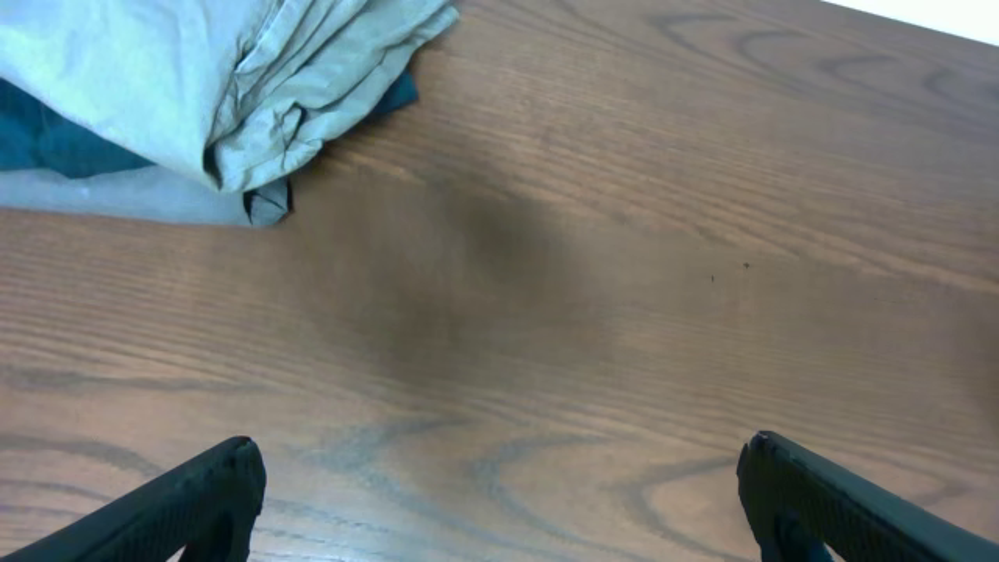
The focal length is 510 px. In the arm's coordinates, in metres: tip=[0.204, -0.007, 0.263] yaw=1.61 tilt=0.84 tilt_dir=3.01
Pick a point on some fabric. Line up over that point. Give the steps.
Fabric: pixel (255, 75)
Spot straight below the gripper: (425, 471)
Offset right in the image: about -0.125 m
Offset up in the image: about 0.229 m
Image right, in the arm's axes = (cos(yaw), sin(yaw)) = (cos(1.61), sin(1.61)) = (-0.039, 0.999)
Image up, in the arm's axes = (-sin(yaw), cos(yaw)) = (-0.999, -0.039)
Move = offset right * image right + offset up * image up = -0.125 * (-0.039, 0.999) + 0.229 * (-0.999, -0.039) = (-0.224, -0.134) m
New position = tip + move = (0.204, -0.007) + (-0.224, -0.134) = (-0.020, -0.141) m
Length of the move = sqrt((-0.224)^2 + (-0.134)^2) = 0.261 m
Lined up already (within 0.02 m)? 0.261 >= 0.02, so no
